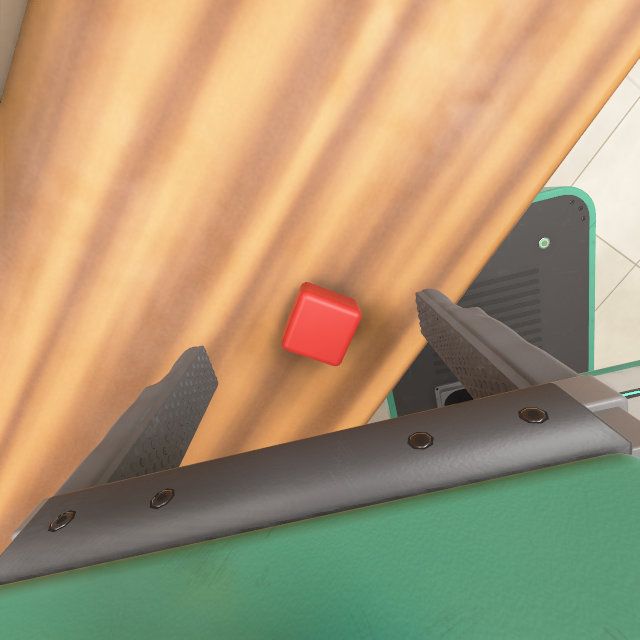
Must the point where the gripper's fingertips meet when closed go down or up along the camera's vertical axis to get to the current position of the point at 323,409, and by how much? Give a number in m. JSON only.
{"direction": "down", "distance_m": 0.050}

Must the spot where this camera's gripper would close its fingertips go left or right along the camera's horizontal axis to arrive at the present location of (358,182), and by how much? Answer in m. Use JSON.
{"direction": "right", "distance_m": 0.024}

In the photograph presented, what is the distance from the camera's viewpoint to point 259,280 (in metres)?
0.210

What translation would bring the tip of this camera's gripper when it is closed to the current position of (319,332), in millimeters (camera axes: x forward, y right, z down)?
(7, 3, -3)

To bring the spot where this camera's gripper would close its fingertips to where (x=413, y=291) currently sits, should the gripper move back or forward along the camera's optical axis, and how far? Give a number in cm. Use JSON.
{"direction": "forward", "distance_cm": 3.0}

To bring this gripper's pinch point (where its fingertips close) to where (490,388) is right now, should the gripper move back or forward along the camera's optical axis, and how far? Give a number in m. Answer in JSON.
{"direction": "back", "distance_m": 0.079}

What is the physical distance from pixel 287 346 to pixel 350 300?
0.147 ft

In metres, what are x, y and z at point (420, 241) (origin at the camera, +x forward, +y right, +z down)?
(0.205, 0.058, -0.045)

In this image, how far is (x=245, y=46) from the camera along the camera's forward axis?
6.75 inches

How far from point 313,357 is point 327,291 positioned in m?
0.038

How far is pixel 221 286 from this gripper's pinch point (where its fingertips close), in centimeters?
6.7

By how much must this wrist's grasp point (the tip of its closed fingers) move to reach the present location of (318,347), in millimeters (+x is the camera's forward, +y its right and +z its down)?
(9, 3, 5)

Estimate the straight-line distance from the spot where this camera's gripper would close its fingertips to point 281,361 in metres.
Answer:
0.050

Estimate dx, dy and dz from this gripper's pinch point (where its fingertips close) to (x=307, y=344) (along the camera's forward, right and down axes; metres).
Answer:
(0.009, -0.003, 0.003)

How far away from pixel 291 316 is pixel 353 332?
0.114 ft

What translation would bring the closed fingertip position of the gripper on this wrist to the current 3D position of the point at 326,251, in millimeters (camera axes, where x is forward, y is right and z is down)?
(20, 7, -50)

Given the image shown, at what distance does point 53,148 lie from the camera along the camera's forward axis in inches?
7.23

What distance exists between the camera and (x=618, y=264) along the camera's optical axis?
3.205 feet

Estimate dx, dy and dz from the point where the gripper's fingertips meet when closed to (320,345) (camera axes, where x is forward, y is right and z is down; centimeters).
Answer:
(0.9, 0.4, 0.4)

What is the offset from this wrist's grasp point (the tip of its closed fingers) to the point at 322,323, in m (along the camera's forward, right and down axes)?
(0.005, 0.005, -0.008)
